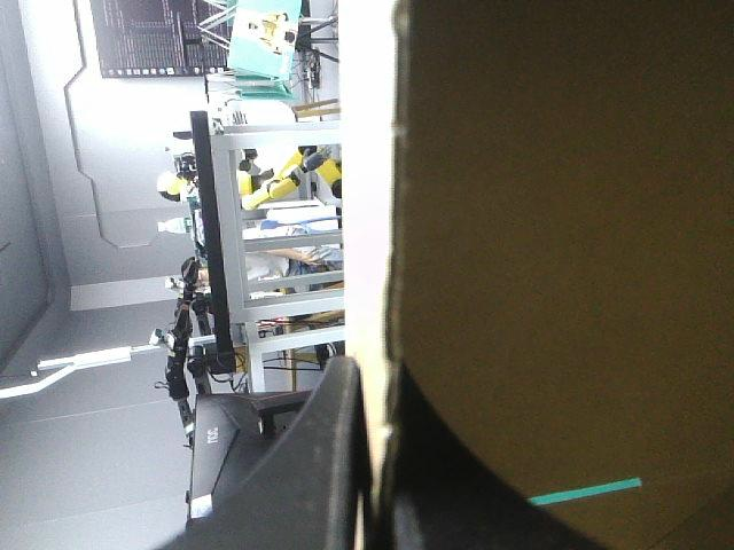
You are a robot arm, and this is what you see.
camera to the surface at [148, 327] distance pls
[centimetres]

Roughly 499.1 cm from the viewpoint.

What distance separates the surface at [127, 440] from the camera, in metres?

Estimated at 3.831 m.

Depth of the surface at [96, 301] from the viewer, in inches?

It's about 207.2 in away.

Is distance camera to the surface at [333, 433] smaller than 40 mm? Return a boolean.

false

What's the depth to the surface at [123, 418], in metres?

Close to 4.036 m.

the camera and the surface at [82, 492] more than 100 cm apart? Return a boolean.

true

